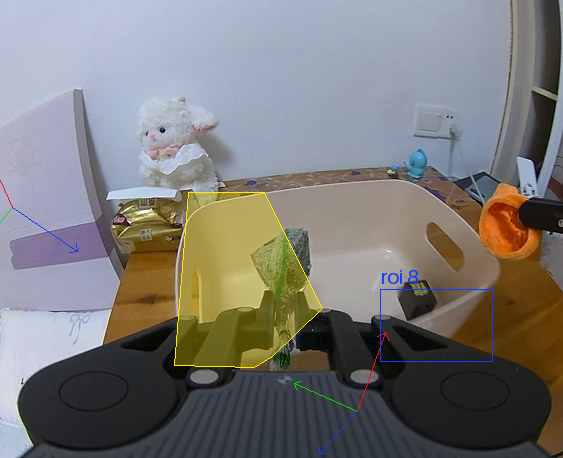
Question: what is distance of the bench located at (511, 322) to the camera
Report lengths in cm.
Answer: Roughly 27.2 centimetres.

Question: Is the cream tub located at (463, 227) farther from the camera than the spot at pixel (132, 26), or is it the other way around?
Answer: My answer is the spot at pixel (132, 26).

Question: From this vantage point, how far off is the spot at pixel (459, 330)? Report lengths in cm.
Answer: Roughly 28.2 centimetres.

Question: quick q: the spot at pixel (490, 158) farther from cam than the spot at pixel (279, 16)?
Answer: Yes

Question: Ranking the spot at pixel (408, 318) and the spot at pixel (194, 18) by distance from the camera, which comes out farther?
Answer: The spot at pixel (194, 18) sits farther back.

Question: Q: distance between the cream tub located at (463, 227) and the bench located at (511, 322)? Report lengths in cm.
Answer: Around 18.3 centimetres.

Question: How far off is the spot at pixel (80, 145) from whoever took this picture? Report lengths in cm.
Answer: It's 45.0 centimetres away.

